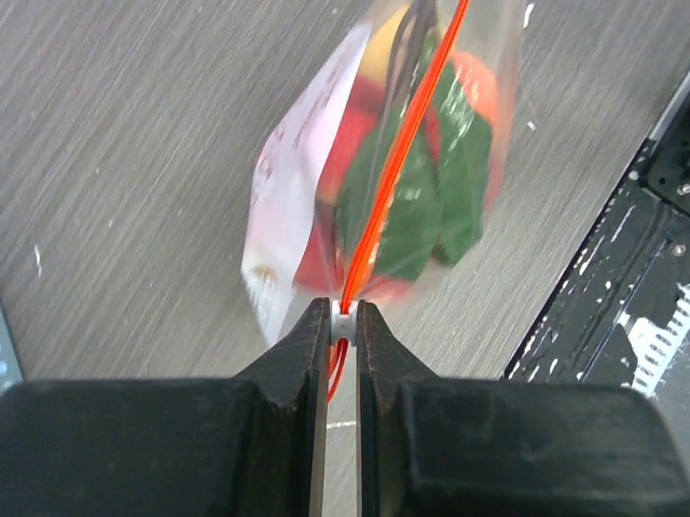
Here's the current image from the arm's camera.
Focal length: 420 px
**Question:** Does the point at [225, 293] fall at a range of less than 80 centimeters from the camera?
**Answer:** yes

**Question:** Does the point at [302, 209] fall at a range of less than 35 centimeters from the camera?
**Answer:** yes

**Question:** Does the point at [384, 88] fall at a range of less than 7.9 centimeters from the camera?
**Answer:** no

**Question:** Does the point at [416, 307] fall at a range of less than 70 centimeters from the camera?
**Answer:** yes

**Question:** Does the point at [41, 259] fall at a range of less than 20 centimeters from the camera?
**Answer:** no

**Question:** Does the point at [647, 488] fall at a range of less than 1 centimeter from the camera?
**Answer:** no

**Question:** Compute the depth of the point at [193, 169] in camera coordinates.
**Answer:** 33.7 centimeters

